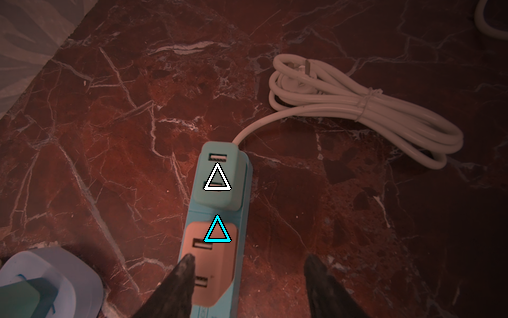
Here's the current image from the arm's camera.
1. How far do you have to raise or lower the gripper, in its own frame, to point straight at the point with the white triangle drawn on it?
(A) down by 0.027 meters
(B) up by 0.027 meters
B
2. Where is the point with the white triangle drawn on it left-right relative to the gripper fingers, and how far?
left by 0.018 meters
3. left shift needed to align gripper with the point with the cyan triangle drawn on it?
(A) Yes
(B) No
A
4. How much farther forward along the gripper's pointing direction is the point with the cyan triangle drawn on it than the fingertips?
0.017 meters
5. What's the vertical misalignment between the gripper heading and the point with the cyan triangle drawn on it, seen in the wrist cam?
up by 0.005 meters
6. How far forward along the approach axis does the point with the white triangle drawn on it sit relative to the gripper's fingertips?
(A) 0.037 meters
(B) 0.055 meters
A
